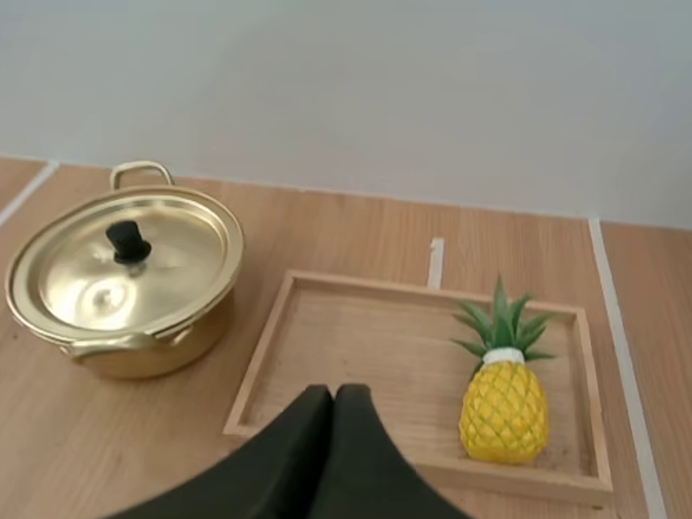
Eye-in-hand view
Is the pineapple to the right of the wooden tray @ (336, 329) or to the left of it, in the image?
Right
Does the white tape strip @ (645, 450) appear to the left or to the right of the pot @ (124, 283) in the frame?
Right
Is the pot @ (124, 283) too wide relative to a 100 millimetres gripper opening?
Yep
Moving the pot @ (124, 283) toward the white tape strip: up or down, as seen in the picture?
Down
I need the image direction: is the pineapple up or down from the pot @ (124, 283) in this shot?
Down
